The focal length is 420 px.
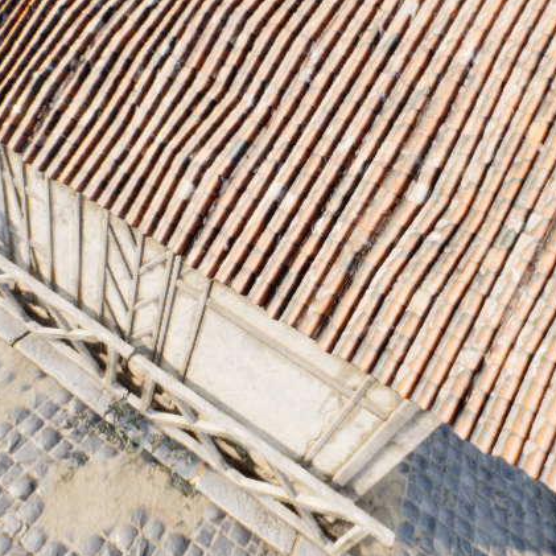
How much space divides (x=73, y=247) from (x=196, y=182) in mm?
2073

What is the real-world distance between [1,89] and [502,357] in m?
5.82

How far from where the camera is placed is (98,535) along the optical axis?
5083mm

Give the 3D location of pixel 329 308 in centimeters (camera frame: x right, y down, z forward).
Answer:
(46, 25, 394)

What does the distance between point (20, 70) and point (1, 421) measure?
4.28m

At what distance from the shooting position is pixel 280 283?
13.3 ft

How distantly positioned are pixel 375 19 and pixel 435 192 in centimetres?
199

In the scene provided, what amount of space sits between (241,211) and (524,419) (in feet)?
9.85

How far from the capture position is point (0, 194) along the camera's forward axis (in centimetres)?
524

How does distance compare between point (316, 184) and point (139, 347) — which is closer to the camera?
point (316, 184)

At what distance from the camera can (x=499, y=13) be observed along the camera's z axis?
13.3 feet

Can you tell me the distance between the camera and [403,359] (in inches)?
152

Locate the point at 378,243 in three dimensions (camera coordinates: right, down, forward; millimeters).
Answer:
(941, -348, 3991)

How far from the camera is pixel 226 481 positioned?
580 centimetres

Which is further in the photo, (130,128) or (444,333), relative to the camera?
(130,128)

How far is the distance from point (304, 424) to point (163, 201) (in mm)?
2892

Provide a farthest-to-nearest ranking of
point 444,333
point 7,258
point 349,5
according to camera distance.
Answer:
1. point 7,258
2. point 349,5
3. point 444,333

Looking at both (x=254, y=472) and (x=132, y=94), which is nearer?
(x=132, y=94)

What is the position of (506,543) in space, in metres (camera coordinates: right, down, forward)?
(3.15, 3.59, 6.49)

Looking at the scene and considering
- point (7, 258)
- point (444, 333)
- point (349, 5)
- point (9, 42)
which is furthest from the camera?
point (7, 258)

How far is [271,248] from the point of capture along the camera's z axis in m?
4.03

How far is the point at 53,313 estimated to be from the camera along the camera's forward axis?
5629 mm

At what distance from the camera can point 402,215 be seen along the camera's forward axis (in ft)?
13.0
